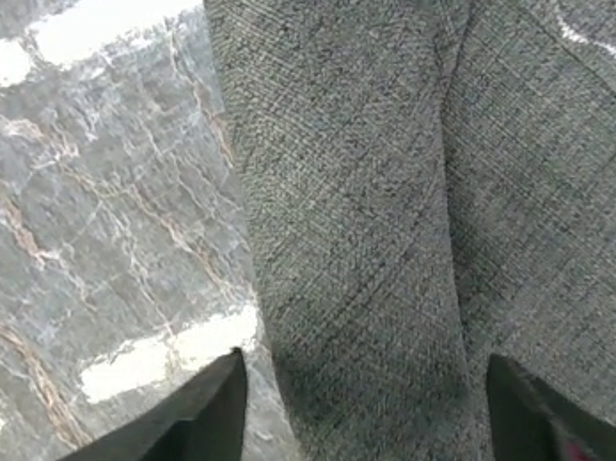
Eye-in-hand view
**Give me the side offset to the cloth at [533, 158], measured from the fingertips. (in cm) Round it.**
4 centimeters to the right

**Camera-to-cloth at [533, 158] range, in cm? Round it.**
approximately 17 centimeters

